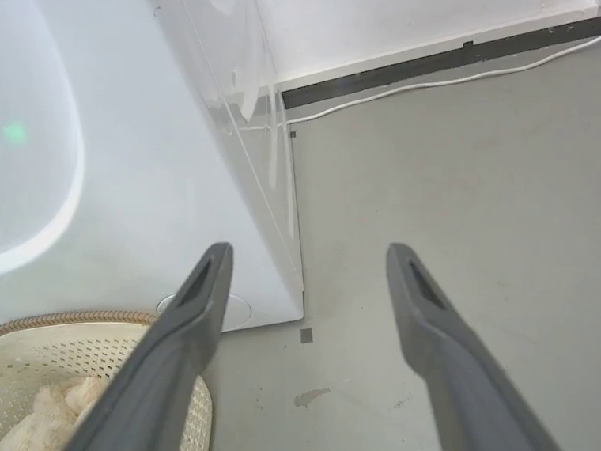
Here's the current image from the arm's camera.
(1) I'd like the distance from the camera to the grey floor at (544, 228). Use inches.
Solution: 21.6 inches
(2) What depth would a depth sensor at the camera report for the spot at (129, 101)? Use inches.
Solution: 10.0 inches
